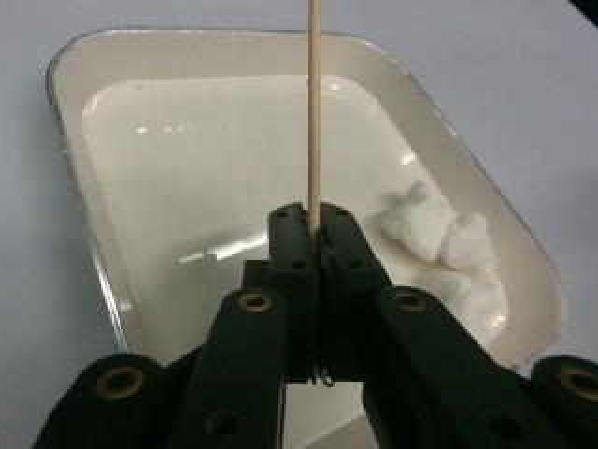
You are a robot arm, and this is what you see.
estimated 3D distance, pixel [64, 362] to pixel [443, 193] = 6.0 in
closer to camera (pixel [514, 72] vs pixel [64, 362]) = pixel [64, 362]
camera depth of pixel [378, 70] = 7.7 in
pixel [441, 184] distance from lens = 7.1 in
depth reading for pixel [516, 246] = 6.4 in
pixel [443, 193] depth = 7.0 in
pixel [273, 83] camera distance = 7.0 in
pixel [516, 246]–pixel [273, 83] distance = 4.7 in
